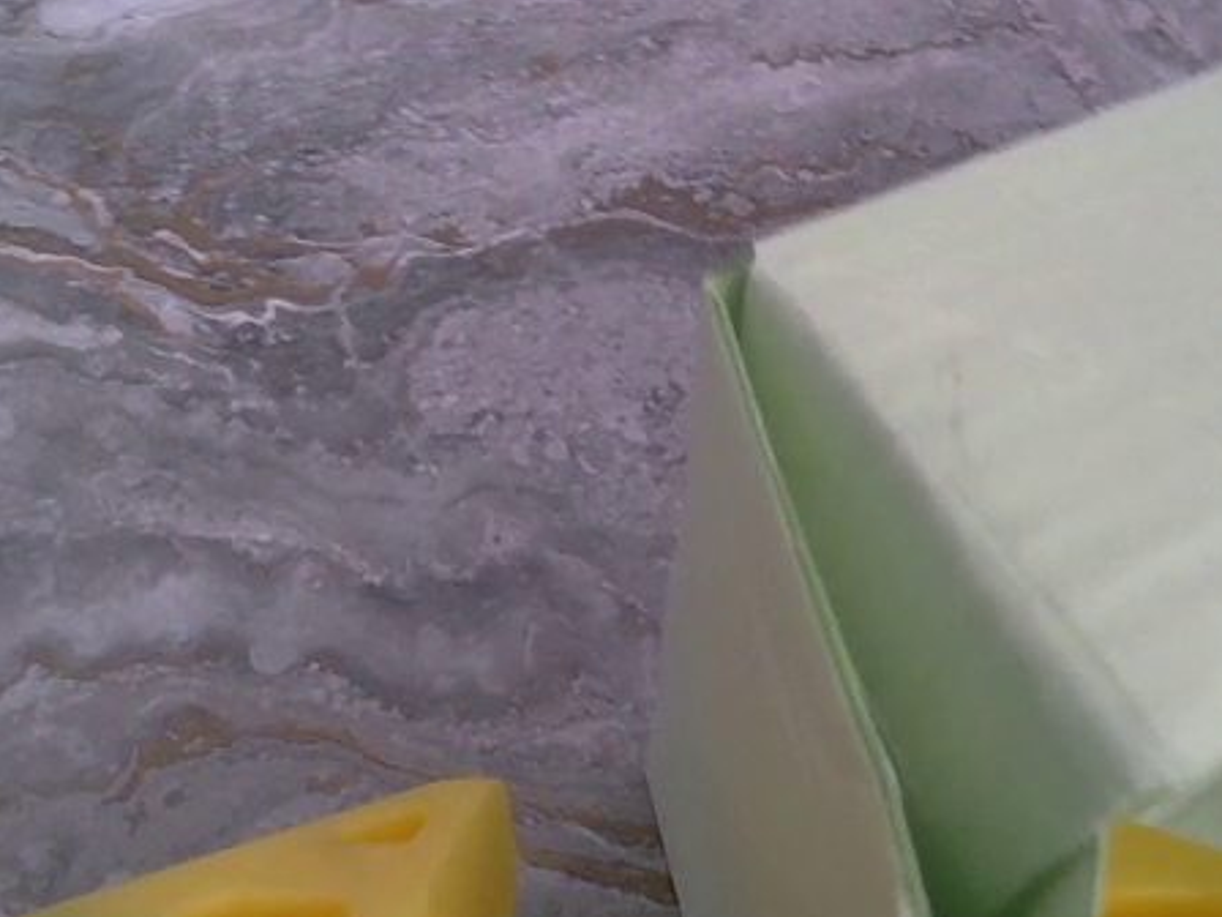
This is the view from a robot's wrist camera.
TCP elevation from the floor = 5.3 centimeters
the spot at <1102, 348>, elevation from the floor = 10.9 centimeters
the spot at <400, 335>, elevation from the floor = 0.0 centimeters
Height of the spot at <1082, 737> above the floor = 10.8 centimeters
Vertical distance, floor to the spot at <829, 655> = 9.4 centimeters
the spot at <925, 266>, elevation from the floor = 10.7 centimeters
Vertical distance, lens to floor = 14.9 centimeters
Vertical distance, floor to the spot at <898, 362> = 10.7 centimeters
